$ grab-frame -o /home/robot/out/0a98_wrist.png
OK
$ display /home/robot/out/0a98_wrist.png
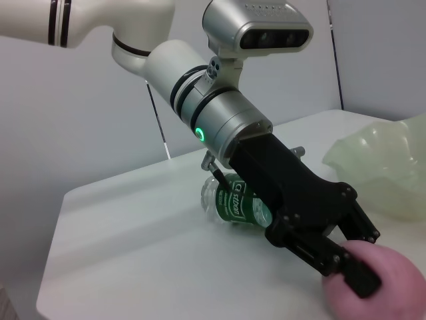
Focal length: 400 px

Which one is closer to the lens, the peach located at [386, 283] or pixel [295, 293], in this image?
It looks like the peach located at [386, 283] is nearer.
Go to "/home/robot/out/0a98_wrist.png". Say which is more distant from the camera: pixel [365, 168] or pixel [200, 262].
It's pixel [365, 168].
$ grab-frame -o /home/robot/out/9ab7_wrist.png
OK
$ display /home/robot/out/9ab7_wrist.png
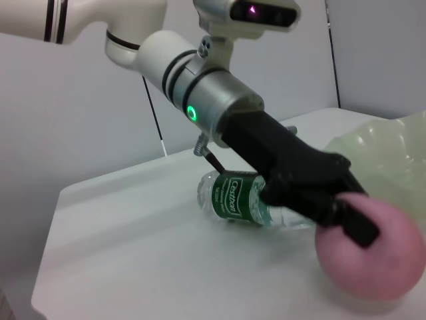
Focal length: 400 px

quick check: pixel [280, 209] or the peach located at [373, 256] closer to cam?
Pretty sure it's the peach located at [373, 256].
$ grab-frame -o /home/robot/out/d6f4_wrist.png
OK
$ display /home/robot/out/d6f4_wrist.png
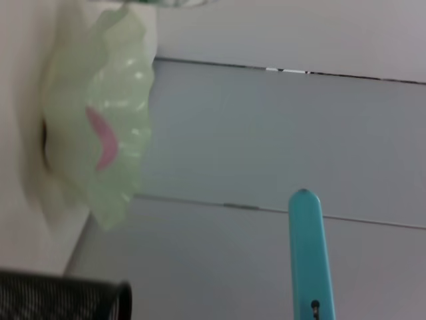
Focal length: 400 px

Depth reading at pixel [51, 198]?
Around 37.6 centimetres.
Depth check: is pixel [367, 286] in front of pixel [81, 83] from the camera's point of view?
no
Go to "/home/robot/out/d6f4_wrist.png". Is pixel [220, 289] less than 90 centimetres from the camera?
yes
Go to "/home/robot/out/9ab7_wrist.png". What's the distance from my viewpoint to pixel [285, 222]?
Roughly 44.1 centimetres.
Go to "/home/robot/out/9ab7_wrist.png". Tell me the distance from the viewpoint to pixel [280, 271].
Around 38.0 centimetres.
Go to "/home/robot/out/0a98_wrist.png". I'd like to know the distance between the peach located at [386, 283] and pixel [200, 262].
Roughly 21.4 centimetres.
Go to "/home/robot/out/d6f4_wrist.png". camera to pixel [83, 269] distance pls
Maybe 45.3 centimetres.
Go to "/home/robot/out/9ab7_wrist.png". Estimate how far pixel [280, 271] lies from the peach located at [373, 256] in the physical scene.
Around 12.6 centimetres.
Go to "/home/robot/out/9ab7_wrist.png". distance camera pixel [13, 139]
It's about 77.9 centimetres away.
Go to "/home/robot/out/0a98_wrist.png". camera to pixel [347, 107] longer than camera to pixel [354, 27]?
yes
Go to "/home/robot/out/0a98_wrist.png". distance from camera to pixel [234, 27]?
31.6 centimetres or so.
